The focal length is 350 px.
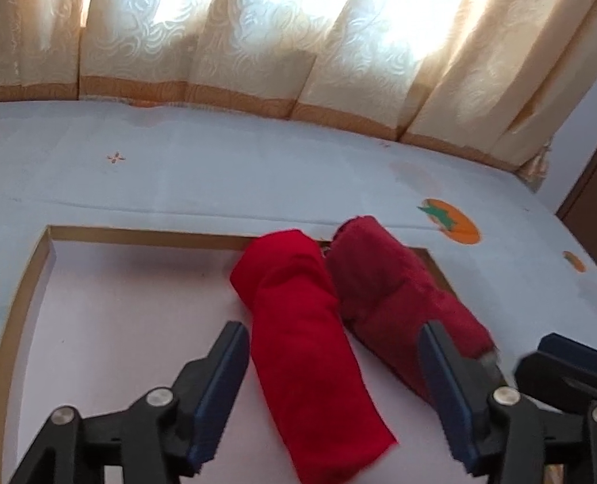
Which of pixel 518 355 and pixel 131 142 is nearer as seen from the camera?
pixel 518 355

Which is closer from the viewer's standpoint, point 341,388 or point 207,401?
point 207,401

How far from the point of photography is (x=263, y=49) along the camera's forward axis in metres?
0.403

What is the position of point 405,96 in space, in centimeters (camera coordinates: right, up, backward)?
(15.8, 22.1, -48.0)

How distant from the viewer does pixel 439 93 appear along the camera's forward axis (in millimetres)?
475

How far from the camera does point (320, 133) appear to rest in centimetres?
47.9

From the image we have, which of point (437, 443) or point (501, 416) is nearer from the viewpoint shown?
point (501, 416)

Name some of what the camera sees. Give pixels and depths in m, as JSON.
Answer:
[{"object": "dark red roll", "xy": [395, 301], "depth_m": 0.212}, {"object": "bright red roll", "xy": [312, 364], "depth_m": 0.154}]

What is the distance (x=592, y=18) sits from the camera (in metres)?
0.356

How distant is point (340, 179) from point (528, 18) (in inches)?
15.53

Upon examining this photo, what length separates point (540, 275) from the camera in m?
0.366

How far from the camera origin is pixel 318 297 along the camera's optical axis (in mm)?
183

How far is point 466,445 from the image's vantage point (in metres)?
0.061

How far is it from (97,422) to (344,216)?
30.0cm

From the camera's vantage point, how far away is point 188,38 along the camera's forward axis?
1.232 feet

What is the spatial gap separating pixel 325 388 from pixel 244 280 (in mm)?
83

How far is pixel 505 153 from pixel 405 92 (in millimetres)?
276

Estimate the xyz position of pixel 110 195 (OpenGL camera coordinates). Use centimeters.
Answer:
(-16.7, 4.0, -27.7)
